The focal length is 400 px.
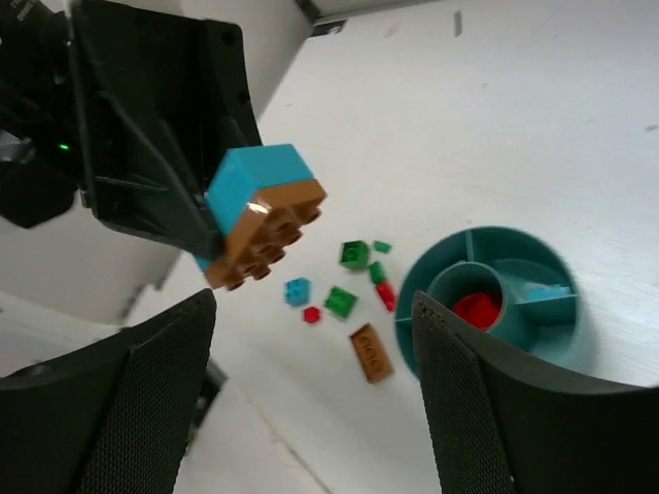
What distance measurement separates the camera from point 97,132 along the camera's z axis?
7.40 inches

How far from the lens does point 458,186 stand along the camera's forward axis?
0.493m

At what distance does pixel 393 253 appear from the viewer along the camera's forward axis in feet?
1.689

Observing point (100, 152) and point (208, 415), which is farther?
point (208, 415)

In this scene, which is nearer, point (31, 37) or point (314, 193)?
point (314, 193)

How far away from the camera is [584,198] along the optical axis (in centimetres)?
39.6

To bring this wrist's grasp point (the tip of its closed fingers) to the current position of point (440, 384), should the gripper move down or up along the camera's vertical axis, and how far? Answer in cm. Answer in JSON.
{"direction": "down", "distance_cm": 1.9}

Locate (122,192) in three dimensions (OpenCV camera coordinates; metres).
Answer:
(-0.105, -0.030, 0.202)

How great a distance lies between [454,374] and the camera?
0.096 m

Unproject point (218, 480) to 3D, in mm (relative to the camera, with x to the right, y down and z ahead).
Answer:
(-151, 310, 545)

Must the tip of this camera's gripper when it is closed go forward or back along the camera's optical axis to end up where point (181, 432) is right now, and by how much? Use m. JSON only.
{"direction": "back", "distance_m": 0.034}

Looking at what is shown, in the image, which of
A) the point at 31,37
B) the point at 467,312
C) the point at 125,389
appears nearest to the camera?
the point at 125,389

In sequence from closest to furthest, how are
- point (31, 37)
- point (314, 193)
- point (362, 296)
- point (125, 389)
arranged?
point (125, 389)
point (314, 193)
point (31, 37)
point (362, 296)

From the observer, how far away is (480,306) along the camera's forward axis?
1.101 feet

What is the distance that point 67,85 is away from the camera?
0.239 meters

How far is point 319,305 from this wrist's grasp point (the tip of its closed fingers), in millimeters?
413

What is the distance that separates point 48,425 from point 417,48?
0.710 metres

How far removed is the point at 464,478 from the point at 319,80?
2.659ft

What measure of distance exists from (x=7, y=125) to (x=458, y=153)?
453 mm

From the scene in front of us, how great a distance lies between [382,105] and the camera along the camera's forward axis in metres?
0.646

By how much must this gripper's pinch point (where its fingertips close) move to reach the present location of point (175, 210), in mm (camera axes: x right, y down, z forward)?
(-62, -35, 29)

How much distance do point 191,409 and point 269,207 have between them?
0.236 ft

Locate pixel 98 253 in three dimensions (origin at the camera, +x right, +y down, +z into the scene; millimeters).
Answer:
(-488, 2, 844)

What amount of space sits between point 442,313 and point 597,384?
0.053m

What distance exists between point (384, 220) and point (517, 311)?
265 mm

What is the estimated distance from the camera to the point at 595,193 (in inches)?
15.38
